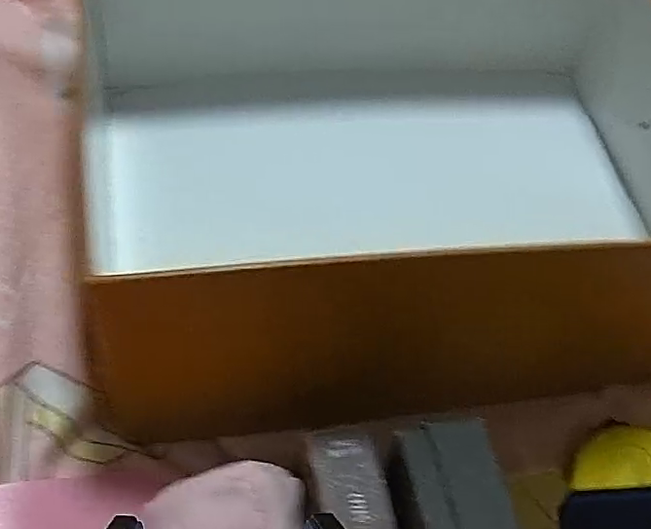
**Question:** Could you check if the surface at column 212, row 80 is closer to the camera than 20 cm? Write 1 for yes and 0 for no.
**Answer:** 0

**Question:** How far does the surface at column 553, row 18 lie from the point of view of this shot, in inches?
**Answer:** 16.4 in

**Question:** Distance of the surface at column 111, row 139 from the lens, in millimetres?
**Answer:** 375 mm

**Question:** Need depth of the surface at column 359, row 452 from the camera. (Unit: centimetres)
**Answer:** 24.7 cm

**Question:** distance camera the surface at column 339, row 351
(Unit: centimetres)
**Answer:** 24.7 cm

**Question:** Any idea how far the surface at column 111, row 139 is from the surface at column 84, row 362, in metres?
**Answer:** 0.145 m

